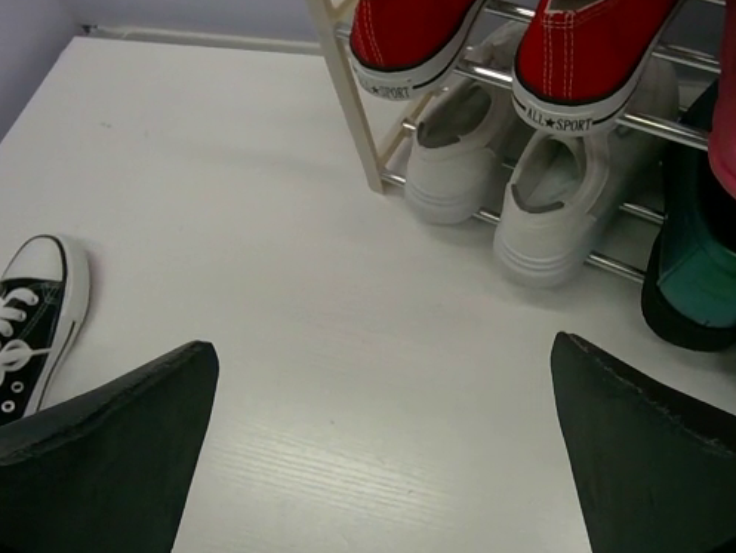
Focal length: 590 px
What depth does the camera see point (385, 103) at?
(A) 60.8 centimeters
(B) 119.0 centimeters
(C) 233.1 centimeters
A
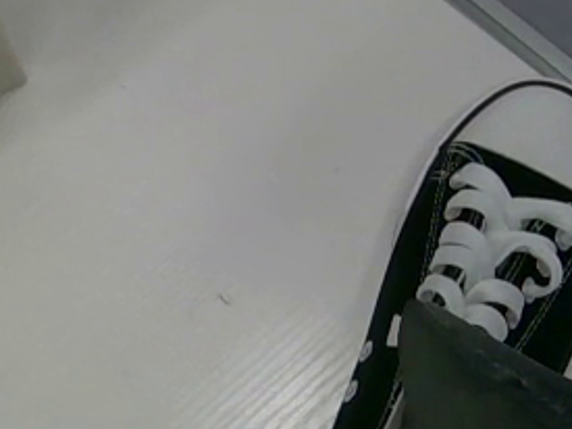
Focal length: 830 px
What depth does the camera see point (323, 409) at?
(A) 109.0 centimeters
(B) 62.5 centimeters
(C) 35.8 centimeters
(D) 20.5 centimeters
C
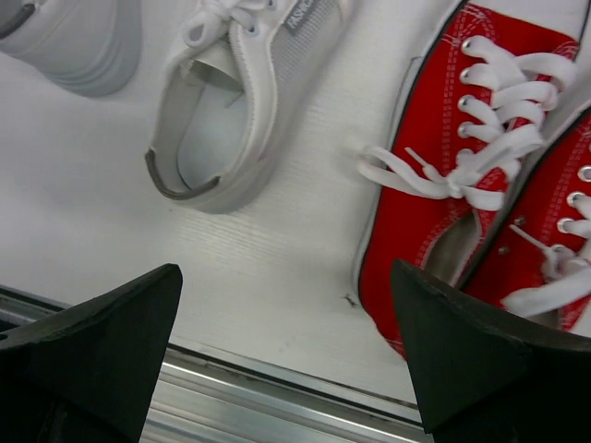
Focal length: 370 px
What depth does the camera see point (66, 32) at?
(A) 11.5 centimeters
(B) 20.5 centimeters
B
